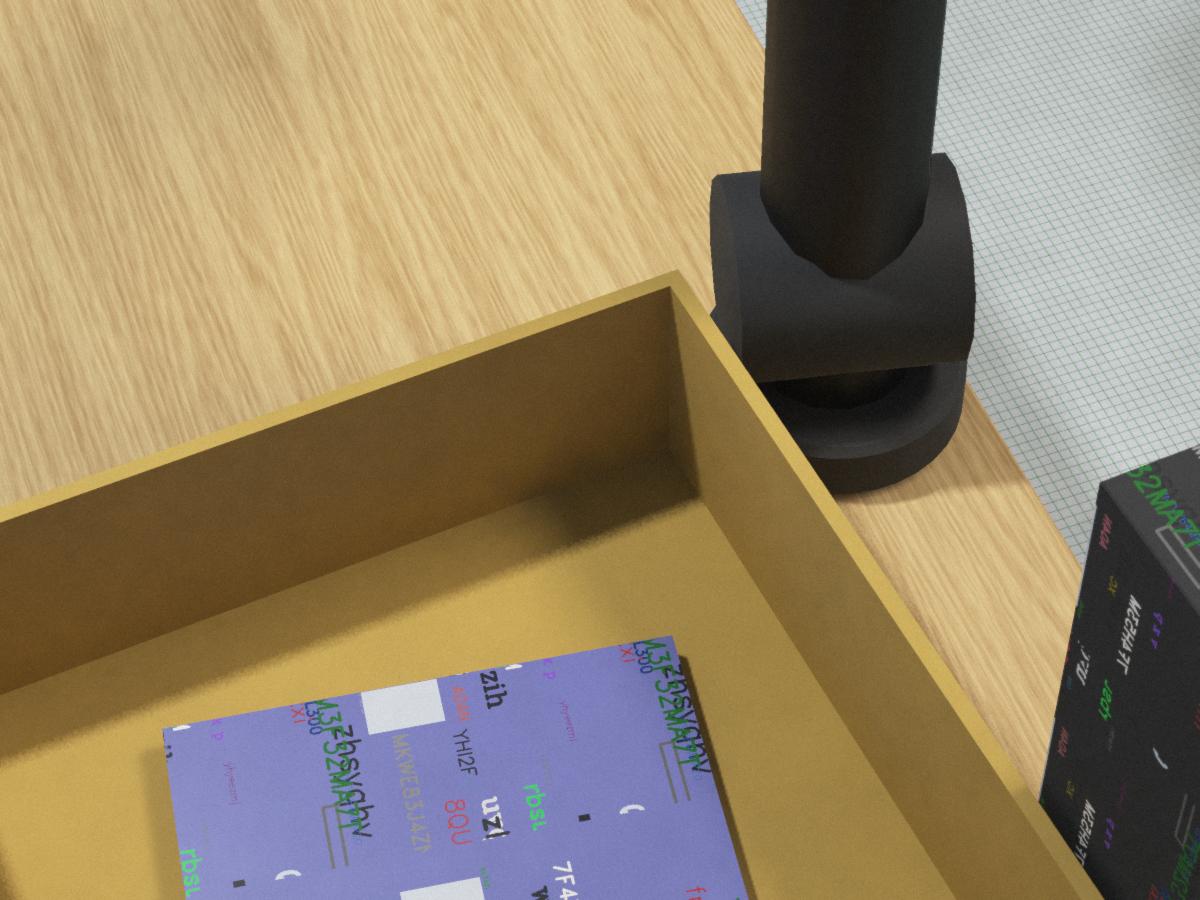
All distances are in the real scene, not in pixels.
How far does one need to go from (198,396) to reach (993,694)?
1.406ft

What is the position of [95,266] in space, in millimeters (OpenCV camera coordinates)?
(-266, -97, 1484)

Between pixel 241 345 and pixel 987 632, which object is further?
pixel 241 345

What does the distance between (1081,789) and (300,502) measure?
40.0cm

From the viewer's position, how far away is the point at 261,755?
1.263 m

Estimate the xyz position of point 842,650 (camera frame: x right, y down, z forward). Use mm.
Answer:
(108, 90, 1255)

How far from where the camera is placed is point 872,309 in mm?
1303

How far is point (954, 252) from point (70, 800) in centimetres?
47.5

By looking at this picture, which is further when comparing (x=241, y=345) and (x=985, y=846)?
(x=241, y=345)

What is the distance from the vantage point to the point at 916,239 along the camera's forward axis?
1301 millimetres

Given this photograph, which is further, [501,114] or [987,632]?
[501,114]

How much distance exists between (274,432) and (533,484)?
160 millimetres

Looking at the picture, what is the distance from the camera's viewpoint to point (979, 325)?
226.6 cm

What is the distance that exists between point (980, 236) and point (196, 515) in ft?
3.891

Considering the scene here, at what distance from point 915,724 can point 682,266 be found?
36.3 cm

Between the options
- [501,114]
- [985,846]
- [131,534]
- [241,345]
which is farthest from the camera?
[501,114]

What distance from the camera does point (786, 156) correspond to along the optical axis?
126.0cm

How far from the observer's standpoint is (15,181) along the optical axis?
60.08 inches

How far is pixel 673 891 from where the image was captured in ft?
3.985

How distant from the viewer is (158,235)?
1498 mm

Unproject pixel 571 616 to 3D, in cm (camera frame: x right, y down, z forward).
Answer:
(-1.3, 7.9, 132.9)

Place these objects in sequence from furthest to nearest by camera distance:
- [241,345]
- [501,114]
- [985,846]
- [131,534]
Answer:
[501,114], [241,345], [131,534], [985,846]

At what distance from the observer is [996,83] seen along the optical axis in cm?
244.9
